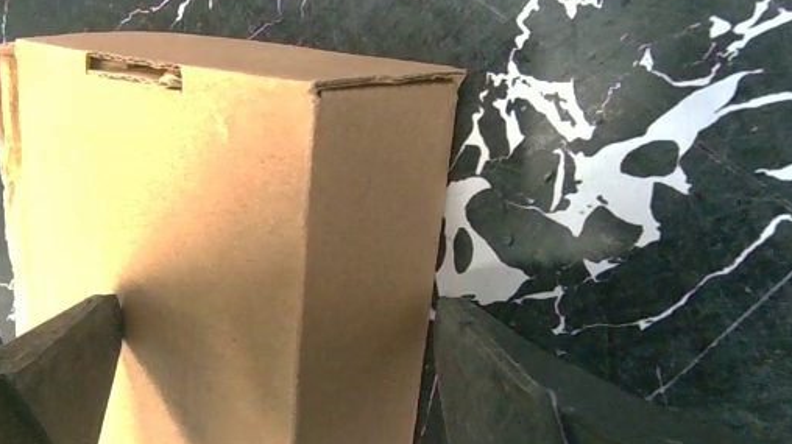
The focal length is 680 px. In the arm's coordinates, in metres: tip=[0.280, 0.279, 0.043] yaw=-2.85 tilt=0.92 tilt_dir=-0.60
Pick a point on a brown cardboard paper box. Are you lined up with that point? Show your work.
Brown cardboard paper box: at (223, 165)
Where the gripper would land, going straight down: (274, 311)
Offset right in the picture ≈ 0.012 m (measured in the arm's xy plane; from this camera angle, the point appears left of the landing spot)
Offset up in the picture ≈ 0.035 m
Picture right, in the arm's axes = (cos(yaw), sin(yaw)) = (cos(-2.85), sin(-2.85)) = (-0.958, -0.287)
Picture up, in the arm's axes = (-sin(yaw), cos(yaw)) = (0.287, -0.958)
Move = offset right · picture right + offset up · picture up = 0.012 · (-0.958, -0.287) + 0.035 · (0.287, -0.958) = (-0.001, -0.037) m
New position = tip + move = (0.280, 0.279) + (-0.001, -0.037) = (0.279, 0.242) m
Distance to move = √((-0.001)² + (-0.037)²) = 0.037 m
Lined up (within 0.02 m)? 0.037 ≥ 0.02, so no
